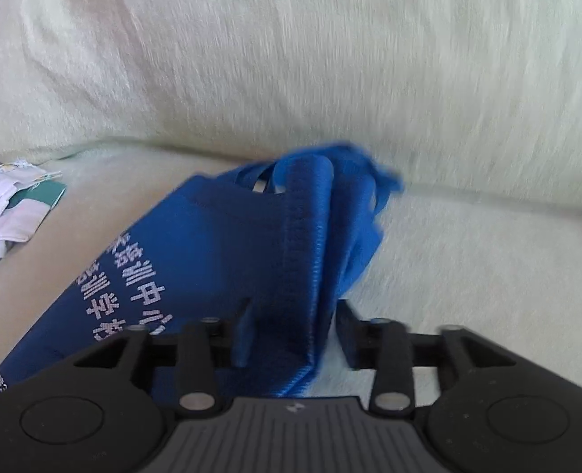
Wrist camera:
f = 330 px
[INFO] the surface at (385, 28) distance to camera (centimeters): 22.1
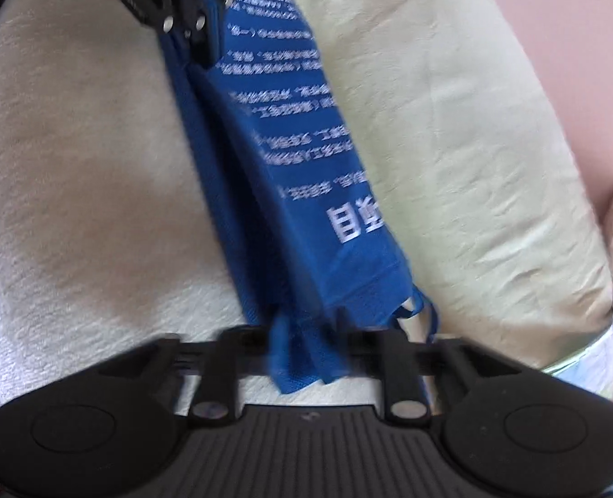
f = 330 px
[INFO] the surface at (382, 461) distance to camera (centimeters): 4.6
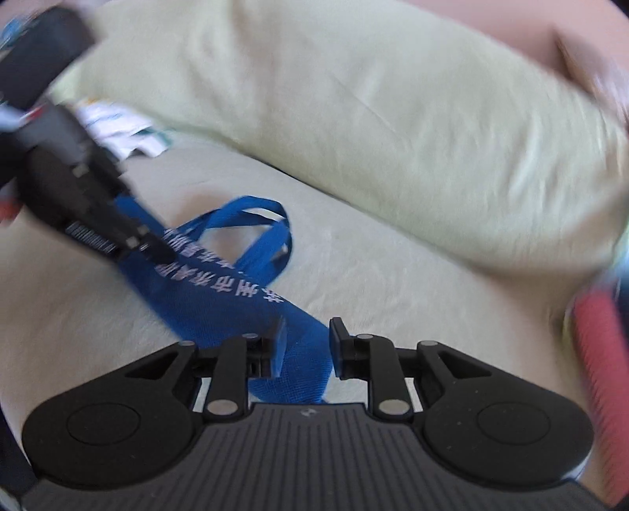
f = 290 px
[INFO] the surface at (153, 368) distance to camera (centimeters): 7.2
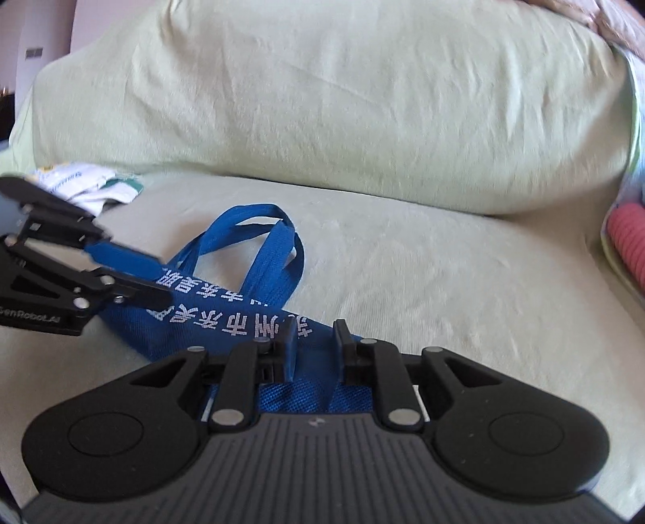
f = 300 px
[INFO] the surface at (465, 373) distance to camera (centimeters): 7.5
